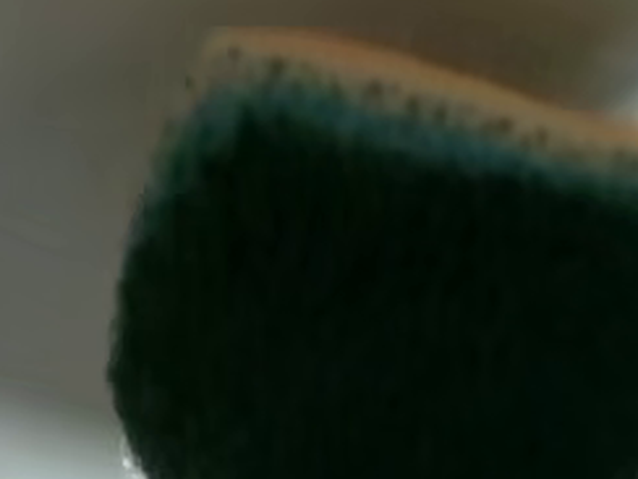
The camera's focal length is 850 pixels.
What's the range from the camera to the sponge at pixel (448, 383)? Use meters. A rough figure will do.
0.07 metres

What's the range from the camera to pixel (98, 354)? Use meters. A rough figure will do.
0.10 metres

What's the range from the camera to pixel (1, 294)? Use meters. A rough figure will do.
0.09 metres

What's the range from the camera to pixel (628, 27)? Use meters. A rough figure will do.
0.09 metres

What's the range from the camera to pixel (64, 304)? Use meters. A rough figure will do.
0.09 metres

